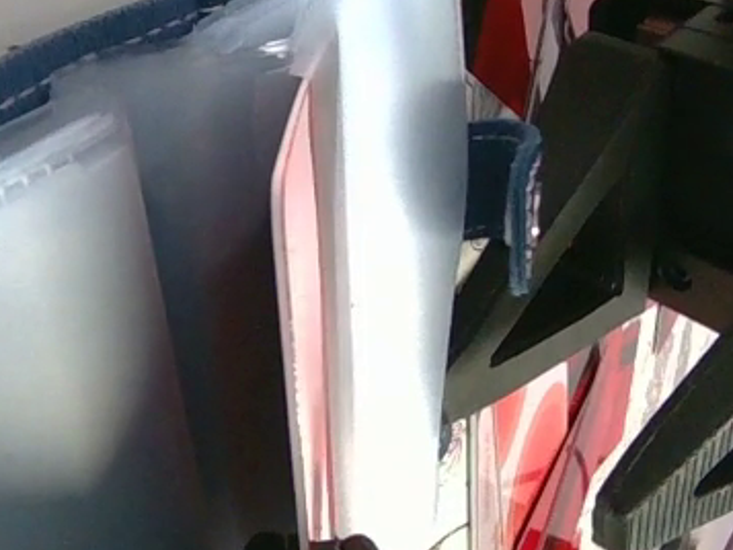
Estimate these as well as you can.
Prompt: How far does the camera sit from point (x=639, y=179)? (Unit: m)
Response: 0.184 m.

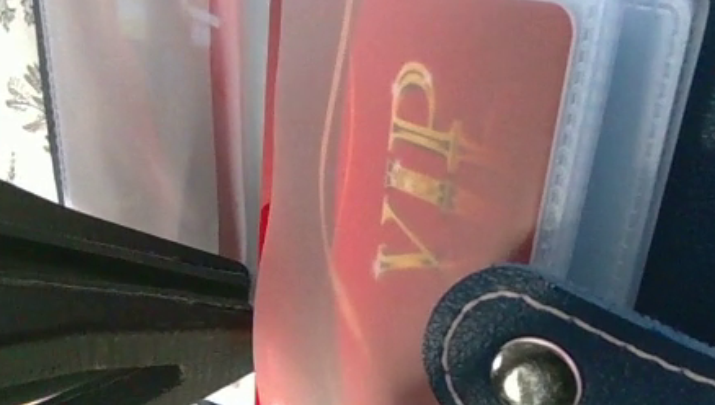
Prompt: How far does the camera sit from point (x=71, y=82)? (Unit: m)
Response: 0.153 m.

